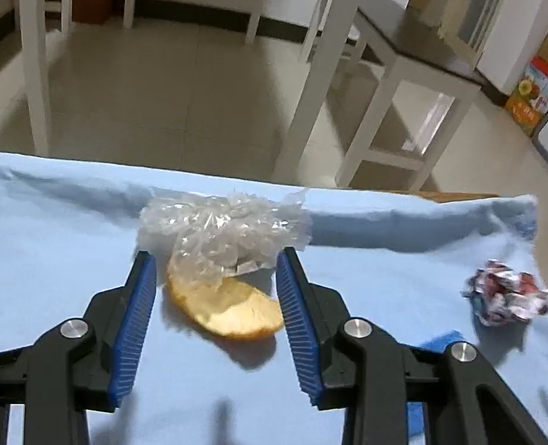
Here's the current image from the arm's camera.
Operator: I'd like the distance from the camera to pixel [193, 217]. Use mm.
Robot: 191
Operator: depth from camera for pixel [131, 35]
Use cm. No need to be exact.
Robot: 138
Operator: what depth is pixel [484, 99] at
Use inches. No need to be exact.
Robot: 88
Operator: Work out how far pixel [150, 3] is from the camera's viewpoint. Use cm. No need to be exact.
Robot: 147
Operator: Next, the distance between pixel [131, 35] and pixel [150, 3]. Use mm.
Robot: 256
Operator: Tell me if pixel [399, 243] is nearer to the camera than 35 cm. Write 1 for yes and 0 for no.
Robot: 1
